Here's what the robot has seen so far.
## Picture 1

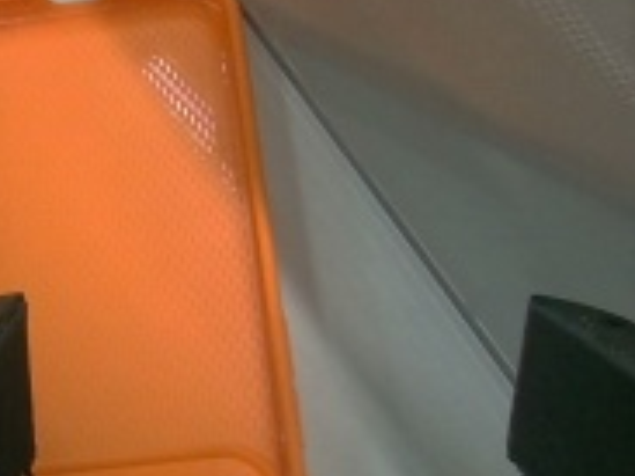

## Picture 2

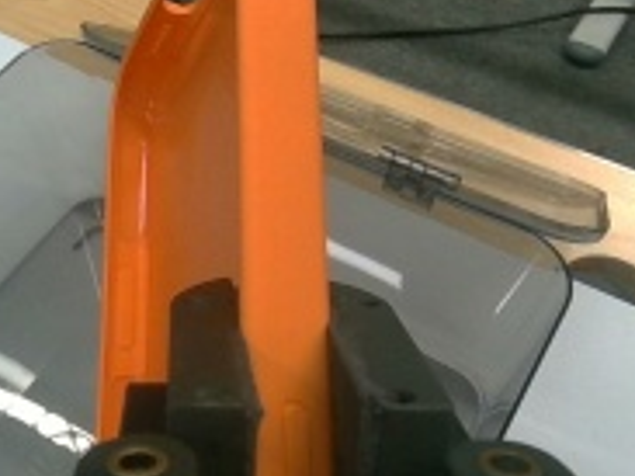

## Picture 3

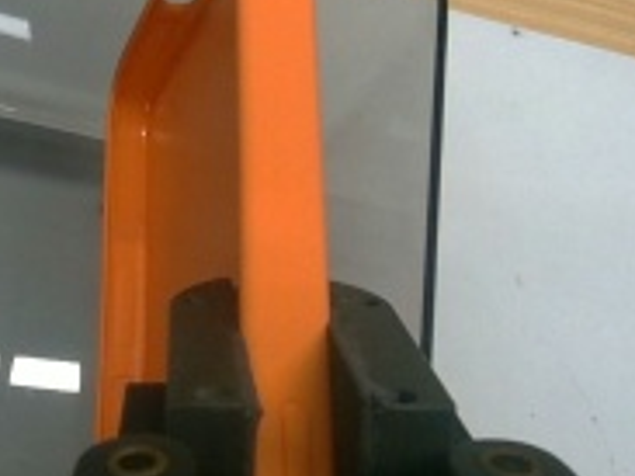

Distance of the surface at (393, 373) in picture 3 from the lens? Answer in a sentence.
The surface at (393, 373) in picture 3 is at a depth of 7.9cm.
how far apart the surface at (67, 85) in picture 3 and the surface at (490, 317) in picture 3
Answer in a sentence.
Taking depth into account, the surface at (67, 85) in picture 3 and the surface at (490, 317) in picture 3 are 13.5cm apart.
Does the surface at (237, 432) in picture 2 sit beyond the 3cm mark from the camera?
yes
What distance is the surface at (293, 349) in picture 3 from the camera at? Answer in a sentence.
From the lens, the surface at (293, 349) in picture 3 is about 8.5cm away.
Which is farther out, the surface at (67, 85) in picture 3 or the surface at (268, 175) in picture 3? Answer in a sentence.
Between the surface at (67, 85) in picture 3 and the surface at (268, 175) in picture 3, the one lying at greater depth is the surface at (67, 85) in picture 3.
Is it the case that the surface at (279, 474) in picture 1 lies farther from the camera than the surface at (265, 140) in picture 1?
no
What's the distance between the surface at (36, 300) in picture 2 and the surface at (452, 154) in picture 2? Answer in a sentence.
The segment joining the surface at (36, 300) in picture 2 and the surface at (452, 154) in picture 2 has a length of 23.1cm.
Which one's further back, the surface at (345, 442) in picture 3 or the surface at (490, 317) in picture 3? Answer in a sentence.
When the surface at (345, 442) in picture 3 and the surface at (490, 317) in picture 3 are compared by camera distance, the farther is the surface at (490, 317) in picture 3.
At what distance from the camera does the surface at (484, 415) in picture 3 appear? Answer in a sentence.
Measured from the camera, the surface at (484, 415) in picture 3 is 21.1cm away.
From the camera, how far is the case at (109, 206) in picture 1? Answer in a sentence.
The picture puts the case at (109, 206) in picture 1 at a depth of 16.3cm.
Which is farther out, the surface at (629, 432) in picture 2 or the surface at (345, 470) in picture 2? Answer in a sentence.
Between the surface at (629, 432) in picture 2 and the surface at (345, 470) in picture 2, the more distant from the lens is the surface at (629, 432) in picture 2.
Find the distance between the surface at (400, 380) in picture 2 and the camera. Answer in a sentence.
The distance between the camera and the surface at (400, 380) in picture 2 comes out to 7.9cm.
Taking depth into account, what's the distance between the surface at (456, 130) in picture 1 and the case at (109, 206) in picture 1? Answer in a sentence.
In the real scene, the surface at (456, 130) in picture 1 and the case at (109, 206) in picture 1 are separated by 7.7cm, point to point.
